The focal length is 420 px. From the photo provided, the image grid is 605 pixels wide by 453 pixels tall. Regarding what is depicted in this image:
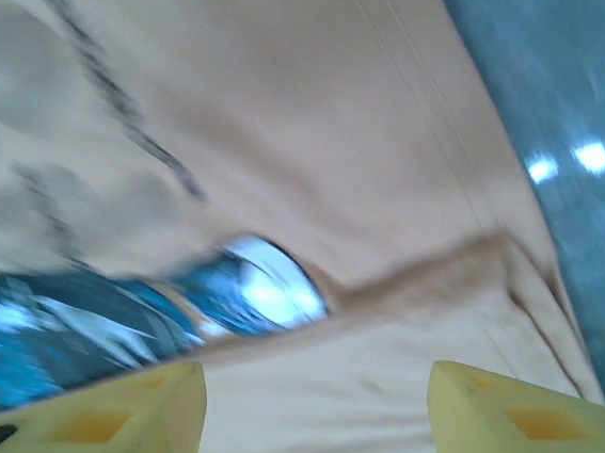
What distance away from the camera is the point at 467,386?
7.6 cm

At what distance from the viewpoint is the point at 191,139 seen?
134 millimetres

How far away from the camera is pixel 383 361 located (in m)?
0.169

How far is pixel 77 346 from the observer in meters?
0.207

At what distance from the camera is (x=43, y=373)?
0.739 feet

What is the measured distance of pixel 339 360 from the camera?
0.569ft

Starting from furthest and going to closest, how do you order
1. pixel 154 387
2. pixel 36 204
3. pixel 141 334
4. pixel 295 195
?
pixel 141 334 → pixel 36 204 → pixel 295 195 → pixel 154 387

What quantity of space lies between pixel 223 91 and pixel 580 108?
0.326ft

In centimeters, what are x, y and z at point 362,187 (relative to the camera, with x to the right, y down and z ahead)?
(1.9, -1.2, 13.1)

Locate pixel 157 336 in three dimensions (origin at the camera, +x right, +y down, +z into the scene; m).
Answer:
(-0.065, 0.050, 0.190)

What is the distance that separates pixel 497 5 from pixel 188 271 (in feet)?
0.441

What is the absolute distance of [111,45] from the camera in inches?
4.91

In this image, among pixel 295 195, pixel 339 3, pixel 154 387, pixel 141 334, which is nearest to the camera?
pixel 154 387

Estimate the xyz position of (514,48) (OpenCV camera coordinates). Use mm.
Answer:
(54, -46, 104)

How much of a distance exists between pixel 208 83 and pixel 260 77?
16 mm

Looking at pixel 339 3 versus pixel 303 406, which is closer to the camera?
pixel 339 3

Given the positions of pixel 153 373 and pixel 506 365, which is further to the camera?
pixel 506 365

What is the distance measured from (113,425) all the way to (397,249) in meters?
0.098

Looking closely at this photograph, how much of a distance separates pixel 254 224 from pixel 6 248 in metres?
0.116

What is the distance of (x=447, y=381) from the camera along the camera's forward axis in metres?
0.080

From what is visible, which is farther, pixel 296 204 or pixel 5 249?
pixel 5 249

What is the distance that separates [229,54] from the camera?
0.391ft

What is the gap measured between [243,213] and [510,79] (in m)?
0.091
